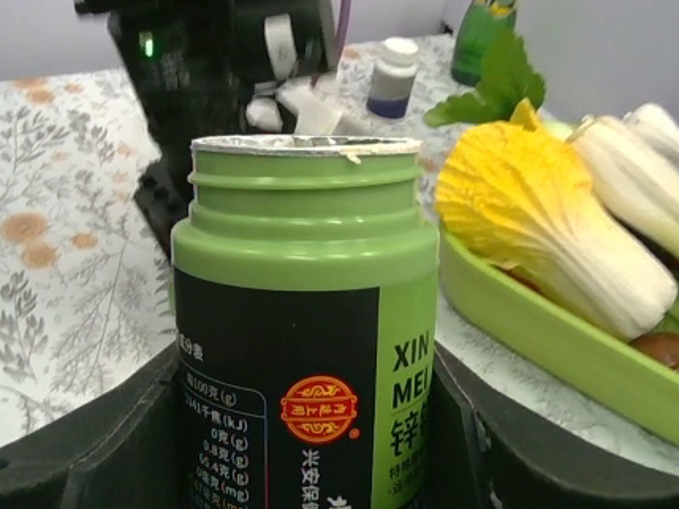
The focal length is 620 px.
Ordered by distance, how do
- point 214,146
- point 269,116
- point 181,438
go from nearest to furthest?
point 214,146 → point 181,438 → point 269,116

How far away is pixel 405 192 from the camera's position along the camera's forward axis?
101 mm

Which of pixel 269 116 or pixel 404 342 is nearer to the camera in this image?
pixel 404 342

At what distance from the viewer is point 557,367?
48.2cm

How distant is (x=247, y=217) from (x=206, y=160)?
0.45 inches

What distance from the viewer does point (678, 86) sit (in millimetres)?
695

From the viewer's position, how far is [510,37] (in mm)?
564

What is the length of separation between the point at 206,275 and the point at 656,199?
0.465m

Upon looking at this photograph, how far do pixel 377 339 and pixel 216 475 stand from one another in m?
0.037

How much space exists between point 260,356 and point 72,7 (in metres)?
0.757

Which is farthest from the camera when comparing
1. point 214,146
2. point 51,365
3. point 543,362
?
point 543,362

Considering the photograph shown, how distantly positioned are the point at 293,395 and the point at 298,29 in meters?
0.257

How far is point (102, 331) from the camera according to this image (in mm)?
463

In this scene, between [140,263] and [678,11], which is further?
[678,11]

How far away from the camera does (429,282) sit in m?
0.106

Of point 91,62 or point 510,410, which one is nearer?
point 510,410

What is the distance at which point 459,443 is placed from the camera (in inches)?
4.06

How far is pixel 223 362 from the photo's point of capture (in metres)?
0.099

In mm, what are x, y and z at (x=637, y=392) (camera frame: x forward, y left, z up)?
(443, -210, -98)

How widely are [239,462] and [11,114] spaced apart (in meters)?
0.664

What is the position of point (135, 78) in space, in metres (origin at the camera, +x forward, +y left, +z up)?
(0.338, 0.112, 0.097)

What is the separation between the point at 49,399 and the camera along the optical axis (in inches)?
16.33

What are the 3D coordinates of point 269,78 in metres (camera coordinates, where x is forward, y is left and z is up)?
(0.335, 0.038, 0.095)
